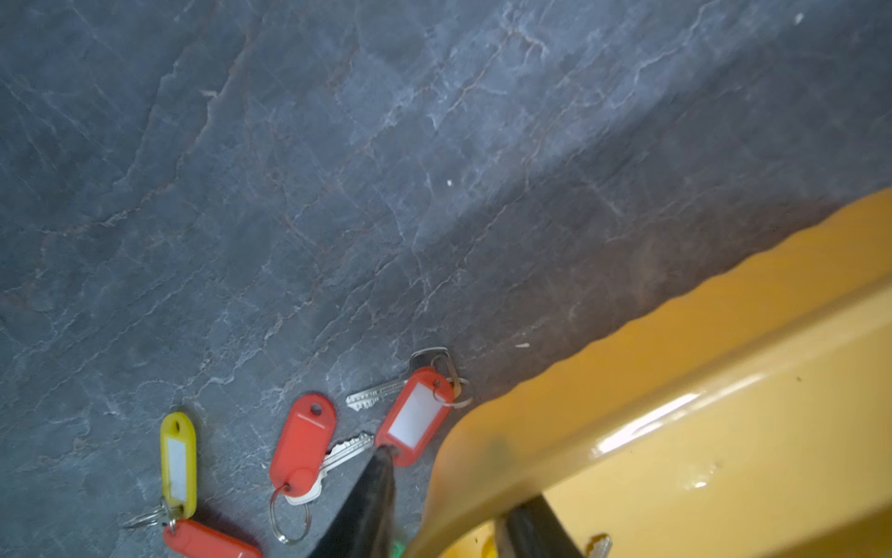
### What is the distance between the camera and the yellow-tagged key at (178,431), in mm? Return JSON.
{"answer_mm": 150}

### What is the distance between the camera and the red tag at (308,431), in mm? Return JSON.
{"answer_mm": 144}

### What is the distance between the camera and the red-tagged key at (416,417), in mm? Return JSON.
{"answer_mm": 140}

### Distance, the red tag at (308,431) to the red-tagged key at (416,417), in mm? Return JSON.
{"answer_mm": 51}

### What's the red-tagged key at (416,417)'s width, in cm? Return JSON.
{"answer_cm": 2.2}

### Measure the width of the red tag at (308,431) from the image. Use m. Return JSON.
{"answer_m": 0.022}

